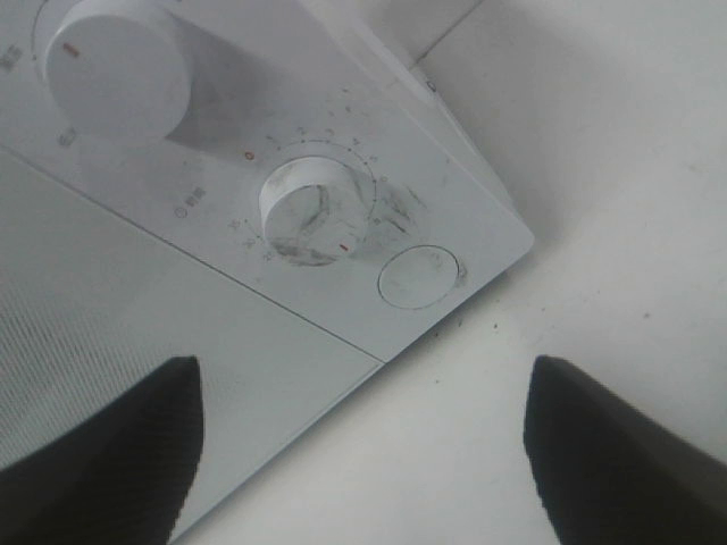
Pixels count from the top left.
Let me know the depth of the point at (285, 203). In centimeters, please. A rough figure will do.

Roughly 19 centimeters.

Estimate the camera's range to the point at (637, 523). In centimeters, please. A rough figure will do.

The depth is 8 centimeters.

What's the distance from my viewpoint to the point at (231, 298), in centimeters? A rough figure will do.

About 23 centimeters from the camera.

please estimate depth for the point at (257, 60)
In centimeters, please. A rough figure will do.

17 centimeters or so.

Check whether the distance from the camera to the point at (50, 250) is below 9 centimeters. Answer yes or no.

no

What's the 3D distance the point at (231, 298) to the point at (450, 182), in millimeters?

Just about 99 millimeters.

